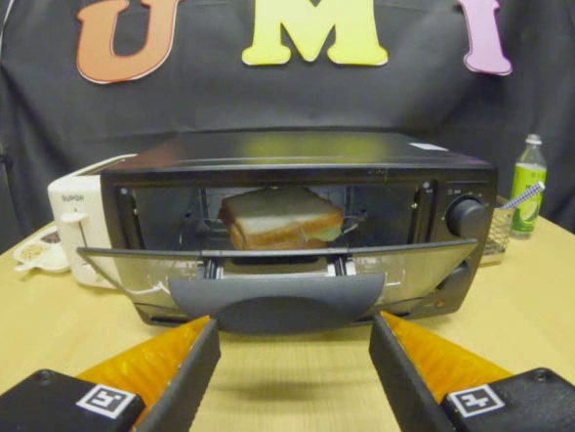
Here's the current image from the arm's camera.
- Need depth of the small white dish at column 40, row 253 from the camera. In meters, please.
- Approximately 0.40 meters.
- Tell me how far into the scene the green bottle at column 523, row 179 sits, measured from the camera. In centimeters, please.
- 45 centimeters or so.
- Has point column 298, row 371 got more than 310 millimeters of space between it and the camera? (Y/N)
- N
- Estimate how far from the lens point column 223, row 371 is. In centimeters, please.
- It's about 24 centimeters away.
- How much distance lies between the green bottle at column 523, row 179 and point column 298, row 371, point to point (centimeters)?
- Looks like 51 centimeters.
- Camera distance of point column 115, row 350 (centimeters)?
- Close to 25 centimeters.
